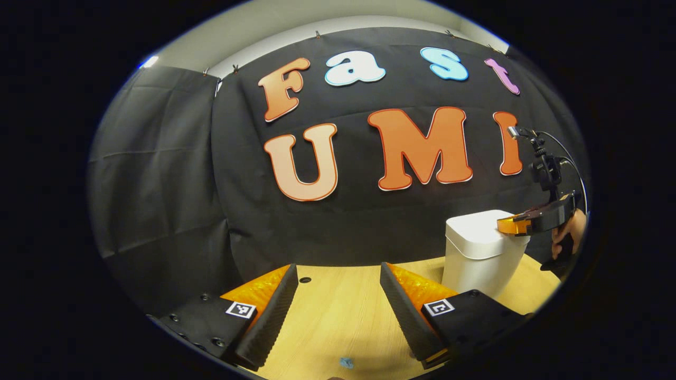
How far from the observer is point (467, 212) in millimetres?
459

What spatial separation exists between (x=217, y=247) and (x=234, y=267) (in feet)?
0.425

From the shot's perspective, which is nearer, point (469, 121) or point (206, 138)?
point (469, 121)

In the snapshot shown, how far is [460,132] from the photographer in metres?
0.416

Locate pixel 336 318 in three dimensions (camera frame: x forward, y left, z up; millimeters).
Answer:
(334, 4, -379)

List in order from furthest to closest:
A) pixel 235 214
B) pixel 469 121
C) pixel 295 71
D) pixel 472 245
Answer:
1. pixel 235 214
2. pixel 295 71
3. pixel 469 121
4. pixel 472 245

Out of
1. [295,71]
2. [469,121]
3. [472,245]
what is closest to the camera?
[472,245]

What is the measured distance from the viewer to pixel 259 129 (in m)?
0.584

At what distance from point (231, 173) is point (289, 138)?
0.298 metres

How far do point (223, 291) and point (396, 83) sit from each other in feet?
3.731

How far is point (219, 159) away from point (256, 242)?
0.435m

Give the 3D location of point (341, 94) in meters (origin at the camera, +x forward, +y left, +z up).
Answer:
(0.476, -0.013, 0.374)

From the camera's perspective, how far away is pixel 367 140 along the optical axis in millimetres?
500

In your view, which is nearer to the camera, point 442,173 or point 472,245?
point 472,245

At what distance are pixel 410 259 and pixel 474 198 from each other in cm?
34.5

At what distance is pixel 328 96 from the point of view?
48.9 centimetres

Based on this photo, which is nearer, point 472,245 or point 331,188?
point 472,245

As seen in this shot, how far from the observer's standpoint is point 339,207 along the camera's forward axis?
56.7 centimetres

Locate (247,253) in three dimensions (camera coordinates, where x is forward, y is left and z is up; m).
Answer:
(0.622, 0.396, -0.297)

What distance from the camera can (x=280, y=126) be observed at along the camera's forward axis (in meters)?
0.558

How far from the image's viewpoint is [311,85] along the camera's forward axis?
0.489 metres

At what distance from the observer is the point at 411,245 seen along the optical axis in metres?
0.534

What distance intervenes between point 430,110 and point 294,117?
1.529ft
